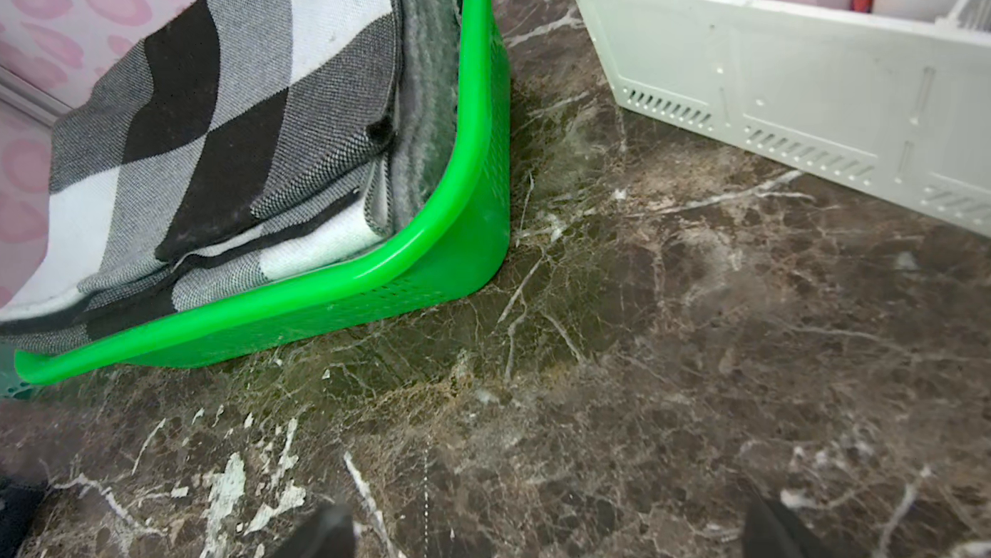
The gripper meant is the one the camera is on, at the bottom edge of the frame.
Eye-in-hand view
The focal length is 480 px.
What is the current distance between the fingertips and the green basket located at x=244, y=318? In inches, please. -> 7.9 inches
